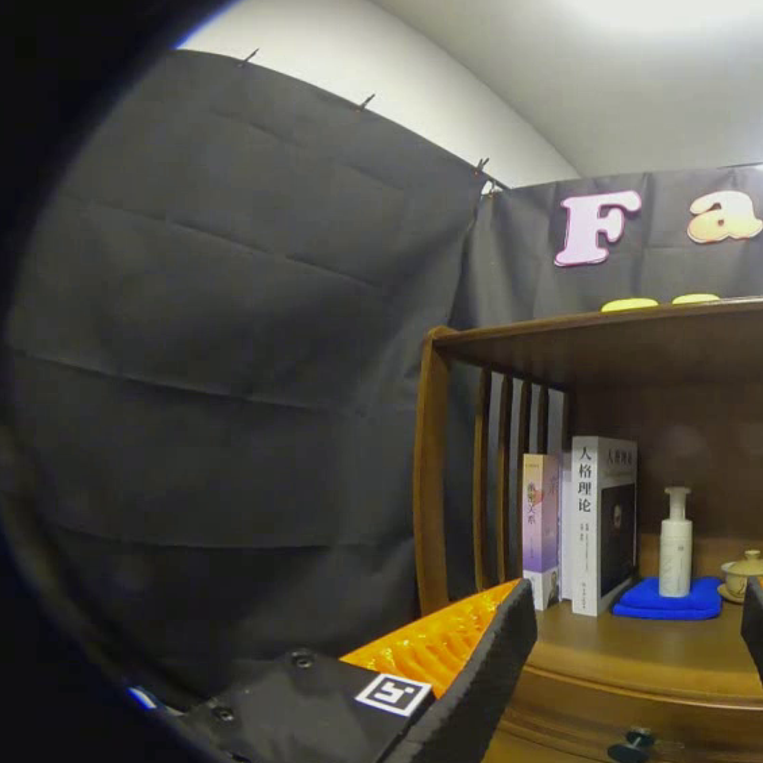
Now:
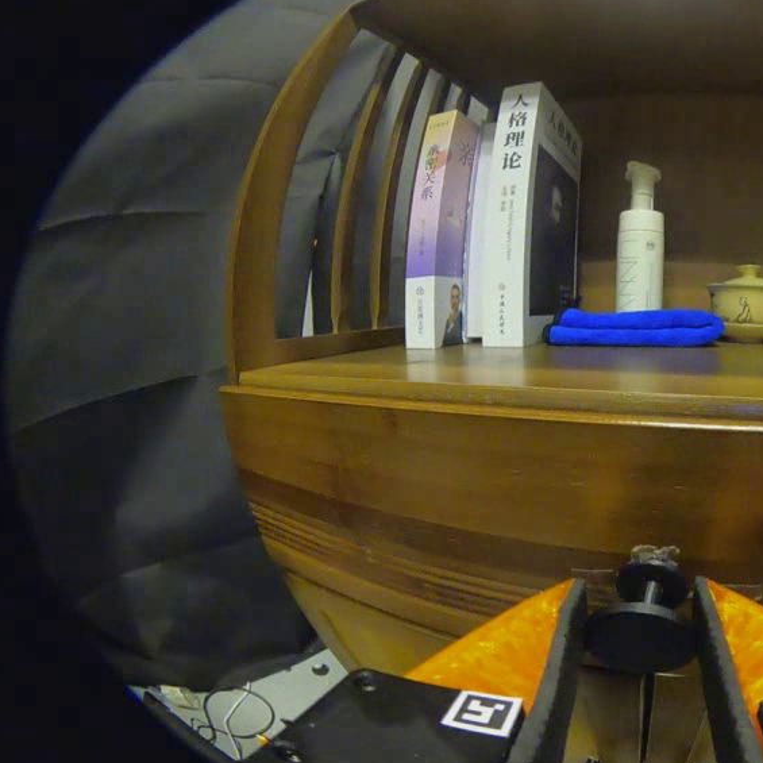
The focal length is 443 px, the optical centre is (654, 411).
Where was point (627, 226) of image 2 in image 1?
[666, 533]
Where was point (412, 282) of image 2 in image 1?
[527, 572]
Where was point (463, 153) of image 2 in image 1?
[552, 484]
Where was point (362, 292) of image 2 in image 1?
[491, 567]
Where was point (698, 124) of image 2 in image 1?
[725, 421]
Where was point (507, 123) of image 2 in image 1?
[579, 473]
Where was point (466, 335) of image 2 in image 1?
[561, 597]
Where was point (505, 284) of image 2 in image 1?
[586, 583]
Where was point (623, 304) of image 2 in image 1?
[662, 583]
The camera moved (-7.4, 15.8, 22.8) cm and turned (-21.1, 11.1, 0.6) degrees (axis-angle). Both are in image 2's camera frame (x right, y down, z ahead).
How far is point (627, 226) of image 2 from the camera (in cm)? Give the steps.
Match in image 1: (666, 533)
Lens distortion: too large to triangulate
Estimated depth ≈ 36.7 cm
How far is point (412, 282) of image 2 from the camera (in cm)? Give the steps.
Match in image 1: (527, 572)
Lens distortion: too large to triangulate
Estimated depth ≈ 29.1 cm
